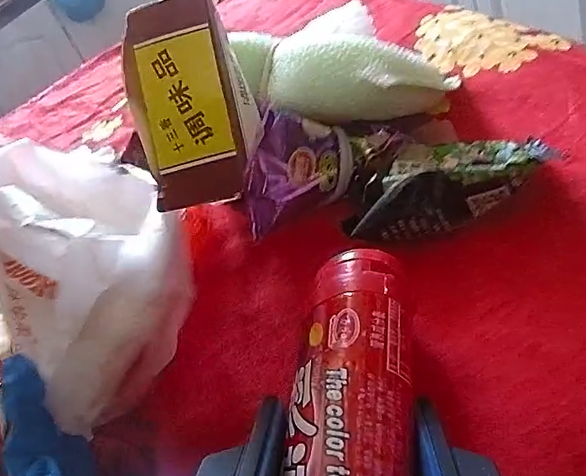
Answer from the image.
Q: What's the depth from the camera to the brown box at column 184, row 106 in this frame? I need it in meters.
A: 0.135m
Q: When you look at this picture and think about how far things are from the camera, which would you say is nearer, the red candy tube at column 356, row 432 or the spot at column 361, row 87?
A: the red candy tube at column 356, row 432
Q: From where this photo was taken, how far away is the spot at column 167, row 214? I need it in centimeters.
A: 14.3cm
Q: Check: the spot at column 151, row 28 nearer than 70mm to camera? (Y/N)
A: N
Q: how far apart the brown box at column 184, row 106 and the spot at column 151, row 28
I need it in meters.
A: 0.024m
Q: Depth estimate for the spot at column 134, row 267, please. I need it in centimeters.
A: 13.3cm
